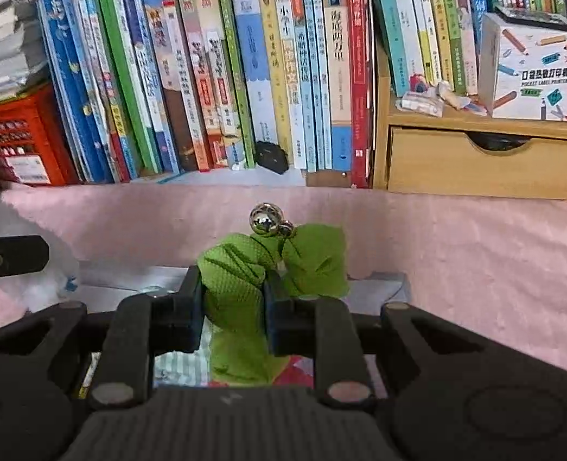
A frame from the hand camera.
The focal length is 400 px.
When you look at this photo, can you tell me which of the two, the spot at pixel 207,83 or the green cloth toy at 237,273, is positioned farther away from the camera that took it? -> The spot at pixel 207,83 lies farther out.
What's the z-distance of the shallow grey box at 378,287 from the camera, in cm? -> The shallow grey box at 378,287 sits about 30.0 centimeters away.
Tell me: the small metal bell at 265,220 or the spot at pixel 259,67, which is nearer the camera? -> Pretty sure it's the small metal bell at 265,220.
Between the spot at pixel 110,405 and the white patterned carton at 536,75, what's closest to the camera? -> Going with the spot at pixel 110,405.
Could you estimate how far the spot at pixel 486,288 is from the camera, in cm? -> Approximately 31.1 centimeters.
Distance of the spot at pixel 2,80 from the lens, in cm? -> Estimated at 34.3 centimeters.
What's the depth to the spot at pixel 288,94, in cm? -> Approximately 40.9 centimeters.
